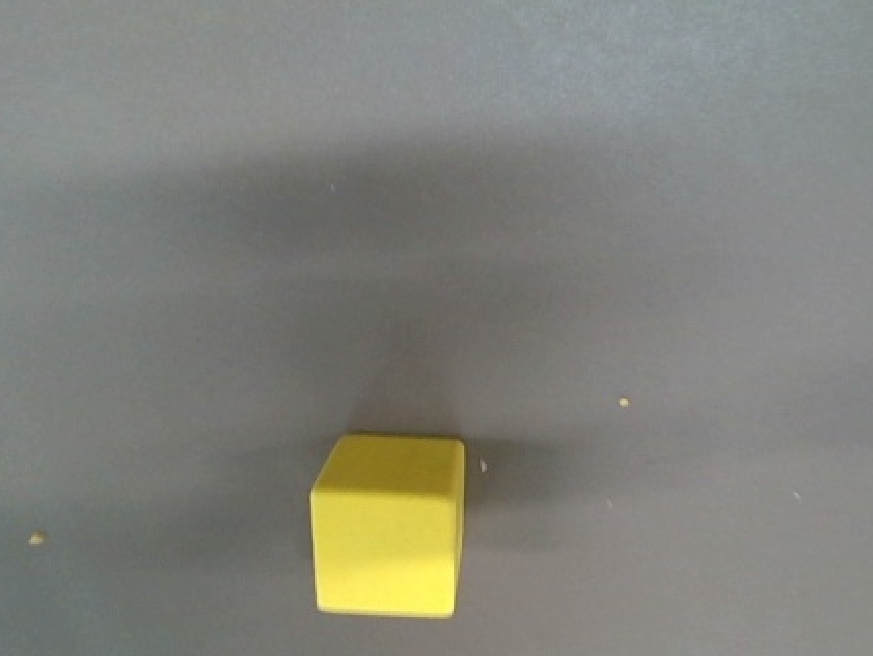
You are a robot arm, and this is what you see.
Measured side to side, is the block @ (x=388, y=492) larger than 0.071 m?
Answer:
no
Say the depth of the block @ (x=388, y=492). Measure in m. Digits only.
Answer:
0.256
